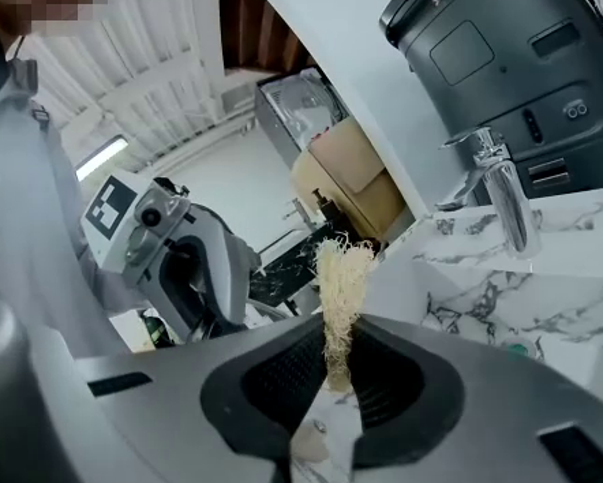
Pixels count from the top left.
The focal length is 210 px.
> Relative to the camera, is the tap at (499, 187) farther off than the spot at (356, 120)?
A: Yes
B: No
B: No
> Depth to the spot at (281, 40), please.
A: 36in
B: 65in
B: 65in
> Give me the depth of the spot at (278, 184).
A: 132in
B: 480in
C: 252in
A: 132in
